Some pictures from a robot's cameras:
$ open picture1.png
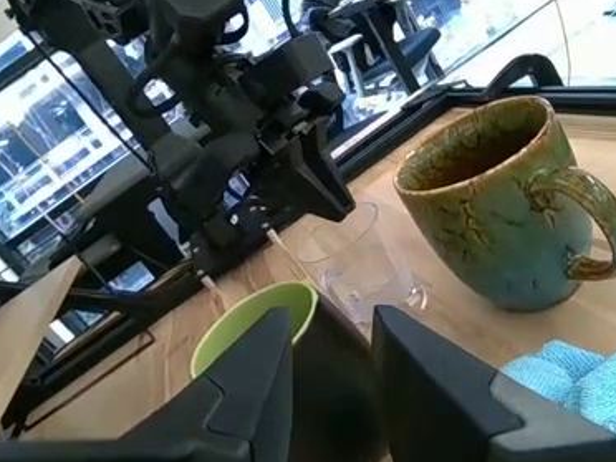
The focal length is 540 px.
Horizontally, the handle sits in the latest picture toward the right.
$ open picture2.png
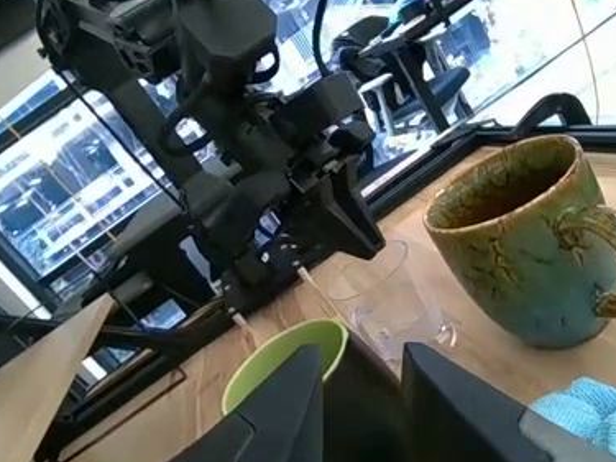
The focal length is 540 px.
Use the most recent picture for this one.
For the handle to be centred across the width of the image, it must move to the left.
